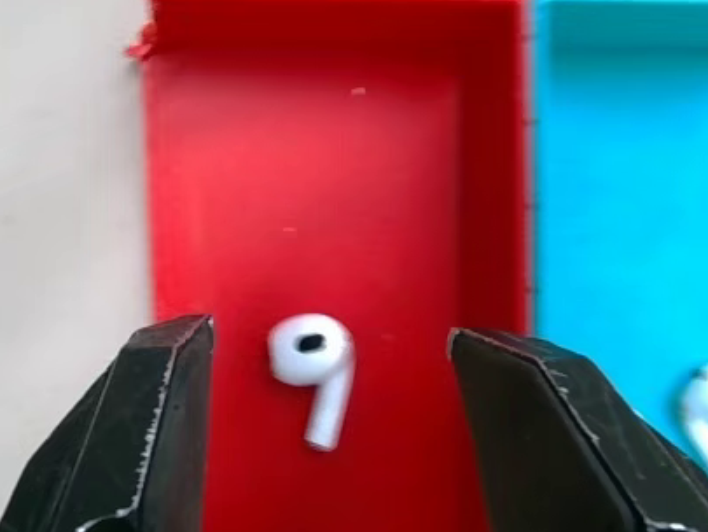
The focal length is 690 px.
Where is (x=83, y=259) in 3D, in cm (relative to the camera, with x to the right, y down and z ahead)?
(-5.8, -0.1, 14.2)

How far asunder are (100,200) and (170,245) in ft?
0.058

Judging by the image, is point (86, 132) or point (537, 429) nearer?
point (537, 429)

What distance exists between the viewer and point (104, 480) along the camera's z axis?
0.061 metres

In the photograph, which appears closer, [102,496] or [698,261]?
[102,496]

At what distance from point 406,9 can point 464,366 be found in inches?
2.92

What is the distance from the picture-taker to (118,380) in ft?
0.236

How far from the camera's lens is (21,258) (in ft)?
0.455

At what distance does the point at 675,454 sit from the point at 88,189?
0.389 feet

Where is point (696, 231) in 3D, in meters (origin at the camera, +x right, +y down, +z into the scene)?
(0.082, -0.008, 0.175)

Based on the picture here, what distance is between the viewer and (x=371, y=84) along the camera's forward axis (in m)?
0.159

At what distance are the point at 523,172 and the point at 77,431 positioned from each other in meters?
0.105

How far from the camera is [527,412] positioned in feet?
0.264

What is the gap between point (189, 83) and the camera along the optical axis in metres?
0.149

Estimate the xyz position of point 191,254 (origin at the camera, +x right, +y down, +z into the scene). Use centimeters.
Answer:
(-3.6, -0.2, 15.0)

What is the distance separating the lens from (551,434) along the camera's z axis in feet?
0.246

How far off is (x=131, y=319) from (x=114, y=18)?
6.4 centimetres

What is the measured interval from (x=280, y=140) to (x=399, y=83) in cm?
3.0

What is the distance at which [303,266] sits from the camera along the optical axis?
0.512 feet

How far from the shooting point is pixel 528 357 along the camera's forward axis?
8.2 centimetres

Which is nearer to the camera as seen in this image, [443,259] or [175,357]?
[175,357]
